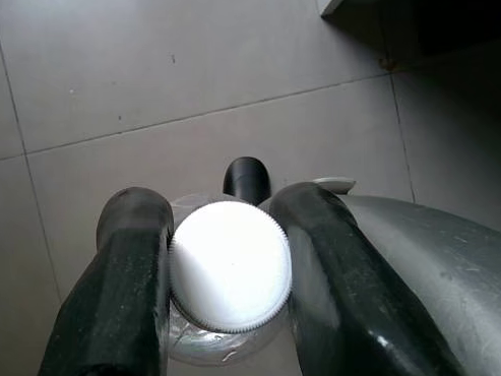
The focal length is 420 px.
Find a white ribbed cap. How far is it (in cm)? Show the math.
Location: (230, 254)
Endpoints: (231, 201), (231, 331)
Apparent span = 331 - 201 = 130 px
Actual span: about 2.8 cm
Distance = focal length * actual span / apparent span = 420 * 2.8 / 130 = 9.0 cm
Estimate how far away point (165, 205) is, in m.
0.093
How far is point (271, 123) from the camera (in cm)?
63.3
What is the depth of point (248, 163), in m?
0.620
